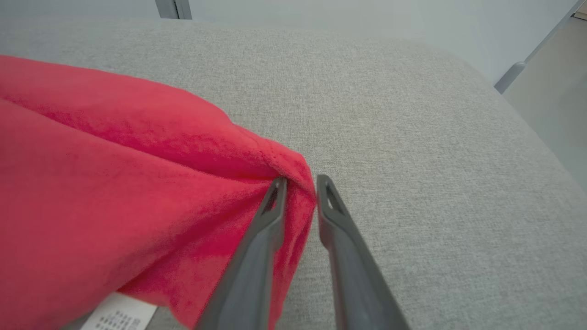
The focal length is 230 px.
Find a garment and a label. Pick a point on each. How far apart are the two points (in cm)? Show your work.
Garment: pixel (115, 183), depth ≈ 11.0 cm
Label: pixel (121, 316), depth ≈ 10.0 cm
Offset in the image plane ≈ 6.1 cm
Depth offset = 11.0 - 10.0 = 1.0 cm
Total distance = √(offset in the image plane² + depth offset²) = √(6.1² + 1.0²) = 6.2 cm
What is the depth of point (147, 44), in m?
0.221
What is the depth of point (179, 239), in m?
0.110
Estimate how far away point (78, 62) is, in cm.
19.1
